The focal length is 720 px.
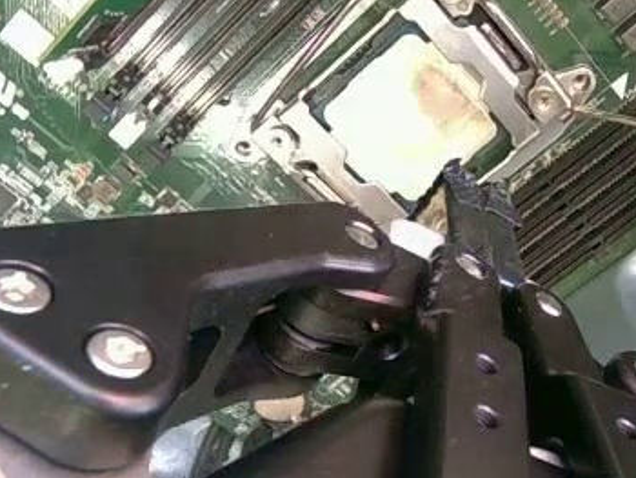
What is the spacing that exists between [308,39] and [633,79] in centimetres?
10.1

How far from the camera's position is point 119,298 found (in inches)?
3.08

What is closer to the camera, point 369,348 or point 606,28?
point 369,348

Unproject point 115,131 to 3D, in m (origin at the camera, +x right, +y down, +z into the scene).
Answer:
(-0.058, -0.031, 0.221)

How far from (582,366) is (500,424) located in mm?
37

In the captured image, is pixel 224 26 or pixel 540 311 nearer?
pixel 540 311

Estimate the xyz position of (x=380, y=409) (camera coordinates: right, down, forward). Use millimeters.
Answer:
(7, 20, 84)

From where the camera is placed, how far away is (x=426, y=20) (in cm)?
20.7

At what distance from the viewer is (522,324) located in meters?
0.117

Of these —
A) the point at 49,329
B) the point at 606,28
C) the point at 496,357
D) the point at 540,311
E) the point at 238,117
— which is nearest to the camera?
the point at 49,329

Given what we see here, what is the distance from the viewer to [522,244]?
0.801 feet

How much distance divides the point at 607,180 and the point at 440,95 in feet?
0.211

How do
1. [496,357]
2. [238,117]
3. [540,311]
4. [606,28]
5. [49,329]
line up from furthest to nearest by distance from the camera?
[238,117]
[606,28]
[540,311]
[496,357]
[49,329]

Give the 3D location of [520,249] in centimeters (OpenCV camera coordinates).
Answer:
(7.1, 0.4, 24.8)

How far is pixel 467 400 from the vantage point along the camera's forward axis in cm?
8.1

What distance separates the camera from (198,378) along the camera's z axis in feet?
0.309

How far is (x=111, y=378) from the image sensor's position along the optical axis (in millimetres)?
68

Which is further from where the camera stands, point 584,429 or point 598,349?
point 598,349

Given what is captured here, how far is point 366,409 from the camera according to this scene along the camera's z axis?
84 mm

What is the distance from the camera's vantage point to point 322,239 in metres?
0.107

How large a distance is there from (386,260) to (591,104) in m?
0.141

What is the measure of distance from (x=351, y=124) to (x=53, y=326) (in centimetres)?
16.2

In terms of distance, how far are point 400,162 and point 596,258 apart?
0.081 meters
